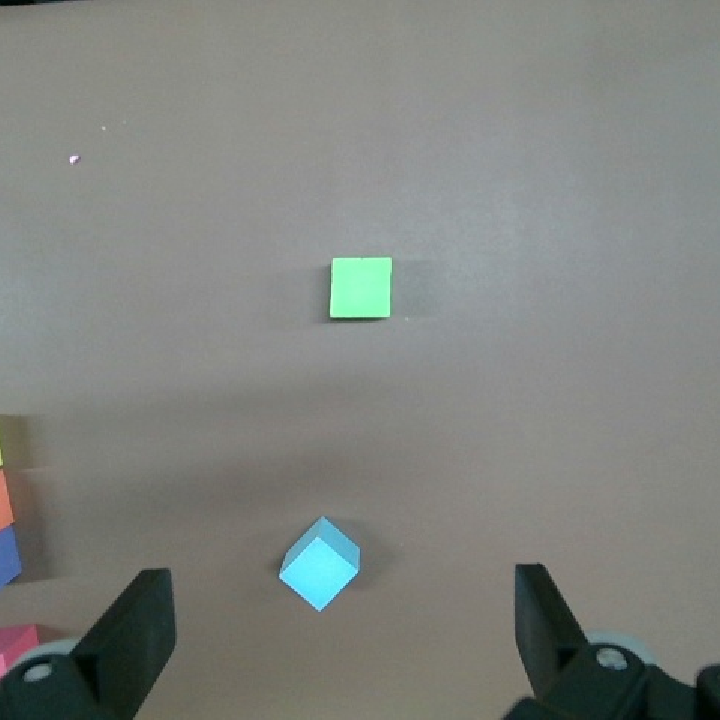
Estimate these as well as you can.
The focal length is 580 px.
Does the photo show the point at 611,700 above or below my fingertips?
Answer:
below
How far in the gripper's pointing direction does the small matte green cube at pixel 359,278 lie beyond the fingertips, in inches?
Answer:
16.7 in
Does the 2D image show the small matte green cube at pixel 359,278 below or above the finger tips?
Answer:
above
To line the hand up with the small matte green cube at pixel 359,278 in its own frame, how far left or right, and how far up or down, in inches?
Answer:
left 0.4 in, up 3.7 in
